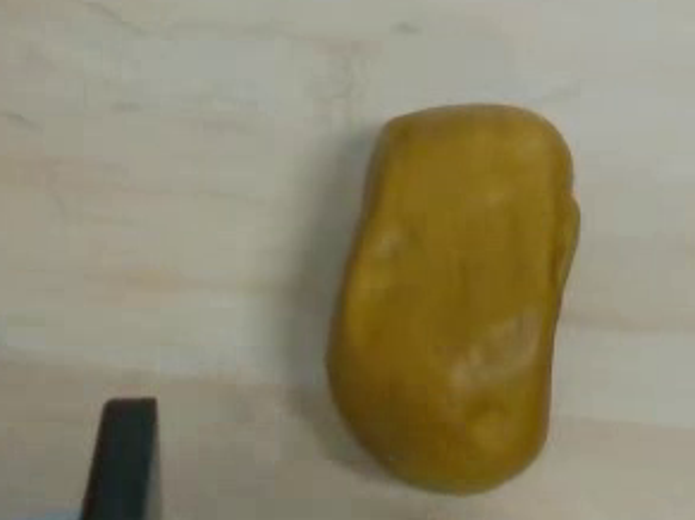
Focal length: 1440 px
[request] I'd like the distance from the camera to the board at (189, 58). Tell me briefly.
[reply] I'd say 38.9cm.
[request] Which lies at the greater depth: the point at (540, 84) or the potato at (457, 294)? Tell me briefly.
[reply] The point at (540, 84).
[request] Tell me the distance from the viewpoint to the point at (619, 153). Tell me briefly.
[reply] The depth is 39.2cm.
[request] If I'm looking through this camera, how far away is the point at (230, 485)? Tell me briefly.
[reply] Close to 36.0cm.
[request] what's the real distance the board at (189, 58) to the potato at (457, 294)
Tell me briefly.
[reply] Close to 10.9cm.
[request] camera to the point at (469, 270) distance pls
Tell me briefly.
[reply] Close to 33.2cm.
